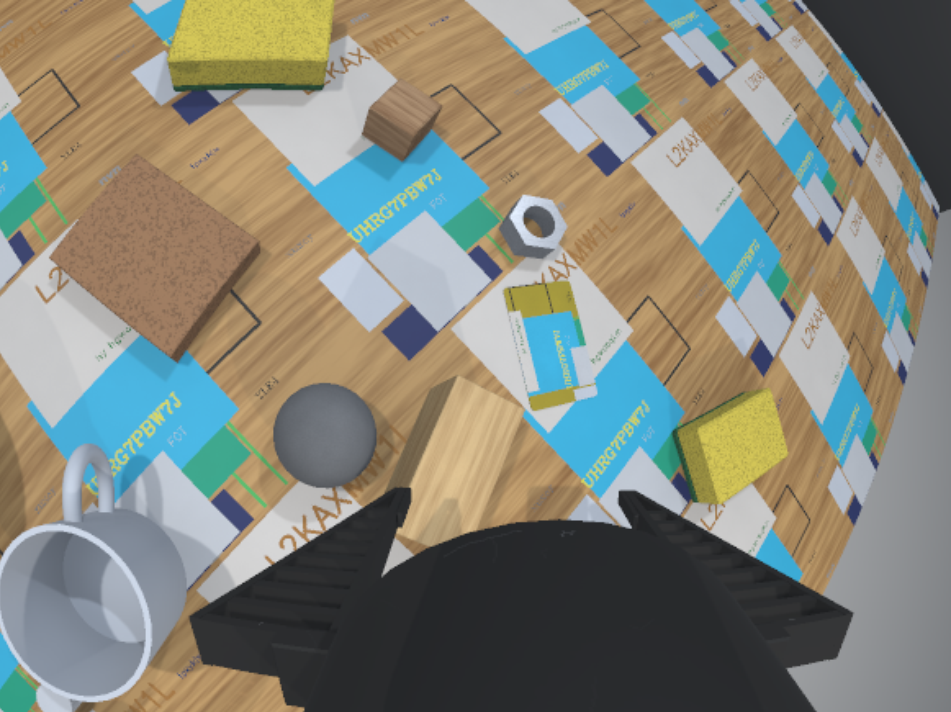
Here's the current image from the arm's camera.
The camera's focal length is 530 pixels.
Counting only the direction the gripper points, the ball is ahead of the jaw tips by three inches.
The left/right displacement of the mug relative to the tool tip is ten inches left.
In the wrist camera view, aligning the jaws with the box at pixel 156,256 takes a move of eight inches left and four inches up.
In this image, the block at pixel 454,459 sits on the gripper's left.
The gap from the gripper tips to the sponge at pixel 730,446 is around eleven inches.
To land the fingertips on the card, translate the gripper one inch right, one inch up and eight inches forward.
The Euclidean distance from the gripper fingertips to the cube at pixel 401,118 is ten inches.
